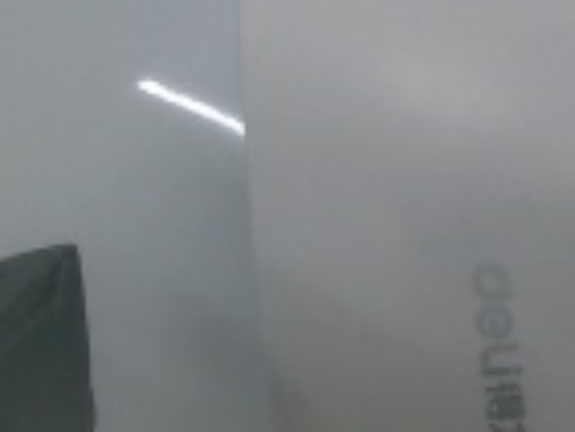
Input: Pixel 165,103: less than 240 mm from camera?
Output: yes
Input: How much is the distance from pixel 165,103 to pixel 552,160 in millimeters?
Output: ~68 mm
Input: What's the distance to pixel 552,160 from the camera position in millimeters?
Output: ~113 mm
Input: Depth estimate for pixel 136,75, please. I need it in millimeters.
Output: ~153 mm
